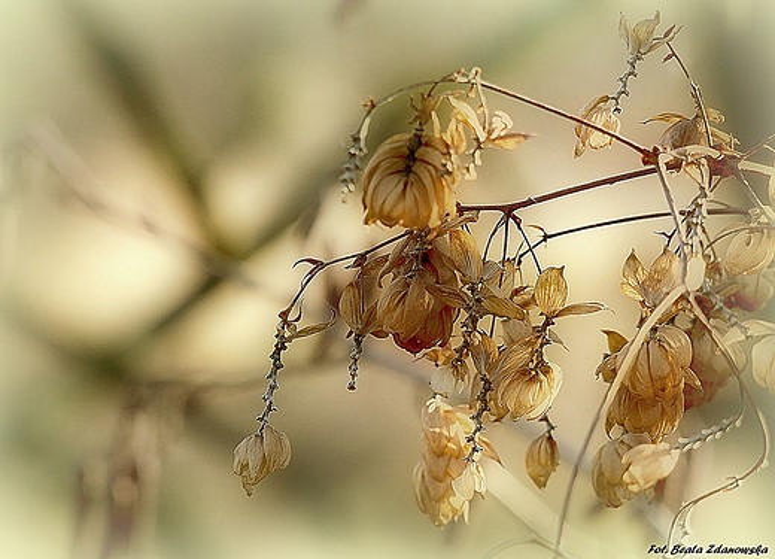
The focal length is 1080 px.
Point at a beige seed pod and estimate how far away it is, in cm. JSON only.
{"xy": [409, 182], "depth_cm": 24.1}
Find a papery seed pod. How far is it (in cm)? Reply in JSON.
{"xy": [447, 462], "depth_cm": 27.1}
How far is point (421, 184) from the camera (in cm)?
24.1
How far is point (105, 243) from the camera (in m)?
0.36
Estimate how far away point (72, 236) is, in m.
0.35
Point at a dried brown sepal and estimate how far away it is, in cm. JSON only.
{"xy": [261, 456], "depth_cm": 27.3}
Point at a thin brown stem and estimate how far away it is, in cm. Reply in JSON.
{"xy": [558, 193], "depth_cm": 27.4}
